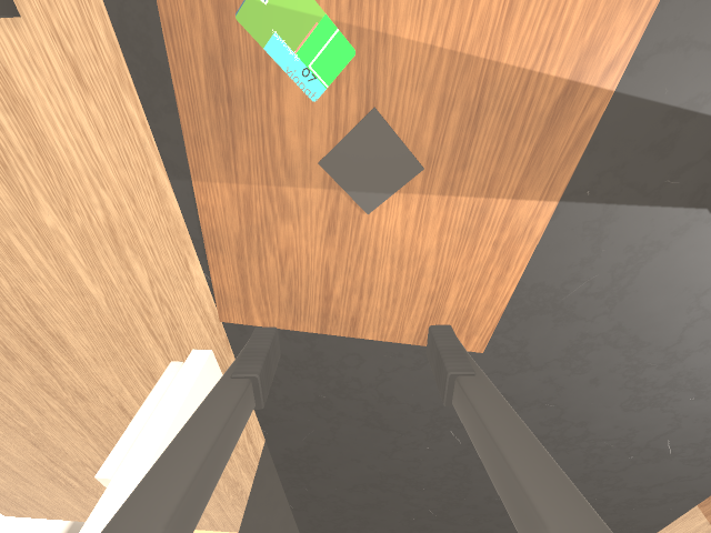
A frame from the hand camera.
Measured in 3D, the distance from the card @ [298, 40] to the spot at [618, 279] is 423mm.
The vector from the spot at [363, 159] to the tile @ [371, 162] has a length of 8mm.
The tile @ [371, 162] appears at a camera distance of 310mm.
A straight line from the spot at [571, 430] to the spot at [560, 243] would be 401mm long.
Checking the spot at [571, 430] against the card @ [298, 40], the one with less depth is the card @ [298, 40].
